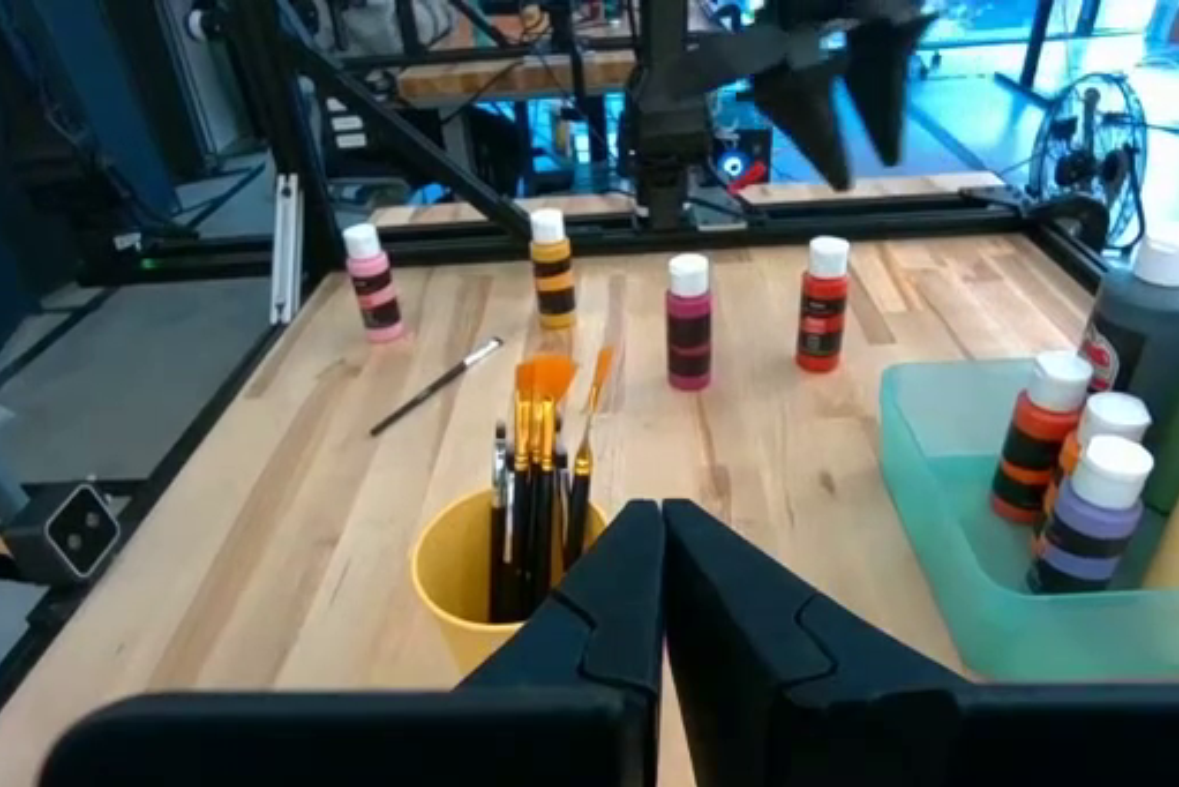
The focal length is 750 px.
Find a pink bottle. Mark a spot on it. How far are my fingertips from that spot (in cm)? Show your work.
Where the fingertips would meet: pixel (675, 534), depth ≈ 10.9 cm
Pink bottle: pixel (368, 264), depth ≈ 62.0 cm
Ahead = object depth − fingertip depth = 62.0 − 10.9 = 51.1 cm
Right of the fingertips ≈ -20.5 cm
Down from the fingertips ≈ -13.7 cm
Distance = √(ahead² + right² + down²) = √(51.1² + (-20.5)² + (-13.7)²) = 56.7 cm
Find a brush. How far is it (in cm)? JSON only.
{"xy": [577, 511], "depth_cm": 31.6}
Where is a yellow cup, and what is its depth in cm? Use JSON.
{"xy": [451, 550], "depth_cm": 32.1}
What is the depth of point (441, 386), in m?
0.594
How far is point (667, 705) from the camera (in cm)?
35.4
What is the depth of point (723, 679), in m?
0.076
